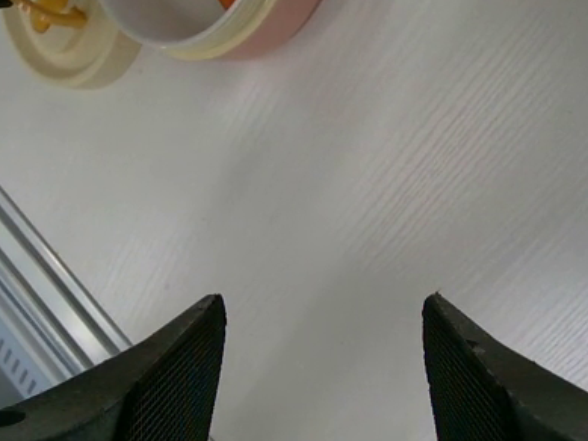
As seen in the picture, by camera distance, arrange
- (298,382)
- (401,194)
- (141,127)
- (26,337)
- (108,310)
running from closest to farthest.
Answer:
(401,194), (298,382), (141,127), (108,310), (26,337)

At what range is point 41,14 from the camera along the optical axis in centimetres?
36.3

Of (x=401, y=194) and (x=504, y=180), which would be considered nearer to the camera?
(x=504, y=180)

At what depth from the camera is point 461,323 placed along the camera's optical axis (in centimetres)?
12.2

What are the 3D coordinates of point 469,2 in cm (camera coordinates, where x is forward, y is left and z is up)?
(25.4, -7.7, 9.5)

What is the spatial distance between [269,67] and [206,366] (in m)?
0.216

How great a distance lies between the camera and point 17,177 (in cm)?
44.6

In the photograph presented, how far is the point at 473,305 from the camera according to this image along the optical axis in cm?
27.6

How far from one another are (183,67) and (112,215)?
114mm

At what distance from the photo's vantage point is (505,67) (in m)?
0.251

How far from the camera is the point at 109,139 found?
15.21 inches

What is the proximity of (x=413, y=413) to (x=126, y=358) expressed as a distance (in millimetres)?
232

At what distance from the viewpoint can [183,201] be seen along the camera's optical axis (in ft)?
1.189

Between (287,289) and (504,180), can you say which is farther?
(287,289)

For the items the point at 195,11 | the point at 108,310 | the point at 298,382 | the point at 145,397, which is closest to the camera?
the point at 145,397

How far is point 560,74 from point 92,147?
0.288 m

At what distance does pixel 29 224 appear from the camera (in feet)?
1.466

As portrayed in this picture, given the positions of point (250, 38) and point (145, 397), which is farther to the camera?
point (250, 38)

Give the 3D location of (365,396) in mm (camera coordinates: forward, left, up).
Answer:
(317, -39, -95)

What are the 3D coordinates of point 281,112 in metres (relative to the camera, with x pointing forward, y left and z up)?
(0.315, 0.006, 0.057)

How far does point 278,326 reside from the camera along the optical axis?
0.340m

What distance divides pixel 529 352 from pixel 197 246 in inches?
7.81

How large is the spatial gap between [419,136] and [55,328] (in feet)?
1.038
